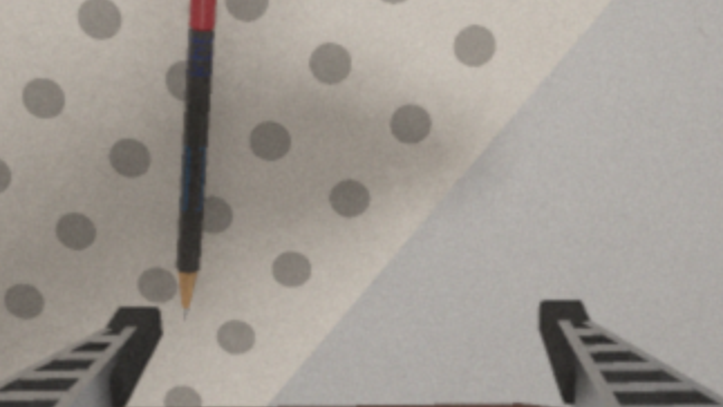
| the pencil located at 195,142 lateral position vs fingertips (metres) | left 0.059 |
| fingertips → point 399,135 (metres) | 0.128 |
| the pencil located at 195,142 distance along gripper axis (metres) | 0.118 |
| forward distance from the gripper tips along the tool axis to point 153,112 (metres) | 0.126 |
